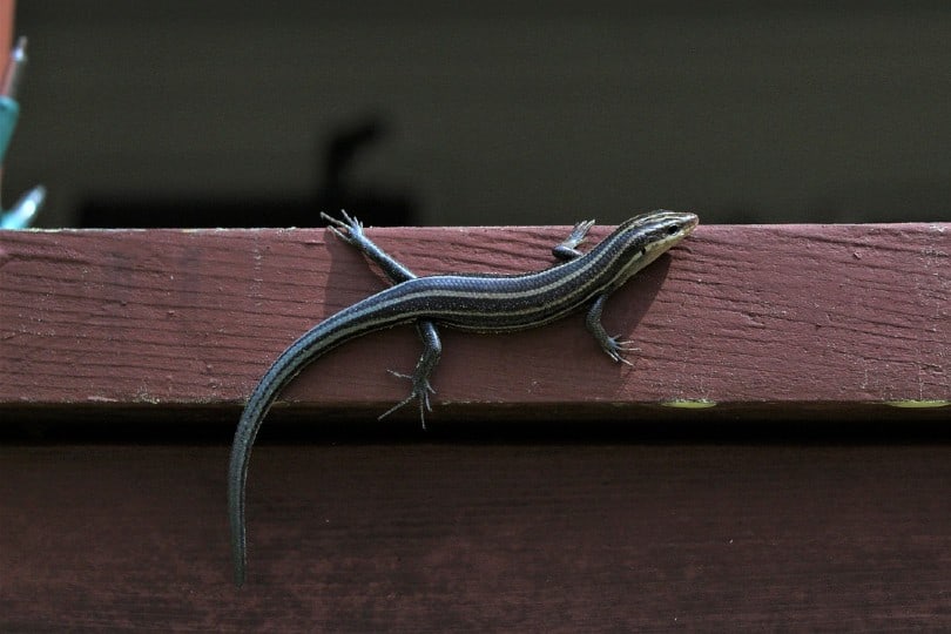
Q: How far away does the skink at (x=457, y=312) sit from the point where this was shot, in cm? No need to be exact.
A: ~30 cm
